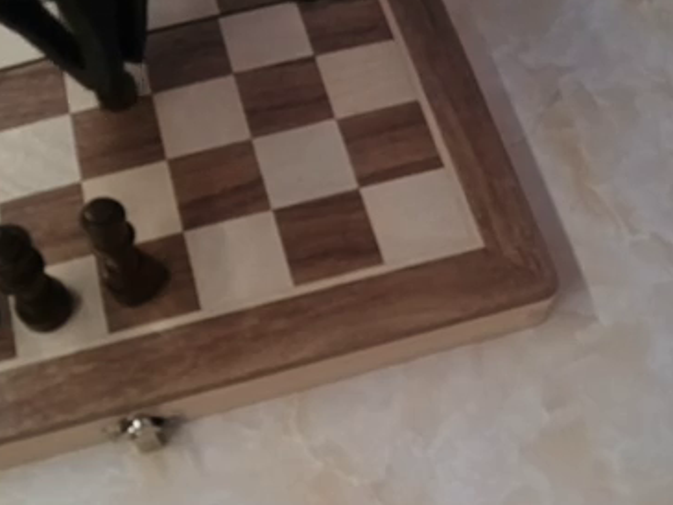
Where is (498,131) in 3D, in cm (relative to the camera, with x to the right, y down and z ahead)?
(6.3, -4.7, 35.9)

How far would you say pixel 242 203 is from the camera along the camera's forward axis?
0.317m

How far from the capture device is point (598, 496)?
0.294 metres

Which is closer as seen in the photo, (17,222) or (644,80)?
(17,222)

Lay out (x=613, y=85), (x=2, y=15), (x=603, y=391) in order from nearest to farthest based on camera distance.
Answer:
(x=2, y=15) < (x=603, y=391) < (x=613, y=85)

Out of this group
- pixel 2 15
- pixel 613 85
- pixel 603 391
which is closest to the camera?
pixel 2 15

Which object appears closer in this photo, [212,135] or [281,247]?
[281,247]

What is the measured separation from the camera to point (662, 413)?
0.306 metres

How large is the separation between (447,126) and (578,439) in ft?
0.385

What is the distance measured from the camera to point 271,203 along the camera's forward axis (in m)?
0.317

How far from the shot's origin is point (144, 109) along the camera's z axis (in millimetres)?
336

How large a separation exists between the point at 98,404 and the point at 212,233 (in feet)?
0.224

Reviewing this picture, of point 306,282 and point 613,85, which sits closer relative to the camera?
point 306,282

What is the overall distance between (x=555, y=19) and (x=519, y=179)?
0.338 ft

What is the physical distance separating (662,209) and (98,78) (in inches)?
8.24

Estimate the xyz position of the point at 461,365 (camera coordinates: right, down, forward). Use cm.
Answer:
(4.2, 3.8, 31.5)

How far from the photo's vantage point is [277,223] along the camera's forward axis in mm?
313

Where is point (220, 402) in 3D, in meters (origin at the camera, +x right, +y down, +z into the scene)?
(-0.038, 0.048, 0.300)

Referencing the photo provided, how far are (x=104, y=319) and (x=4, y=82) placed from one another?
4.30 inches

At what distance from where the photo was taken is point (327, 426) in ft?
1.006

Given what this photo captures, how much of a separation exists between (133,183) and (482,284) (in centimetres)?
12.4

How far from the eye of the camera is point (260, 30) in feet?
1.153

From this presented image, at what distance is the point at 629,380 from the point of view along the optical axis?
1.023 feet
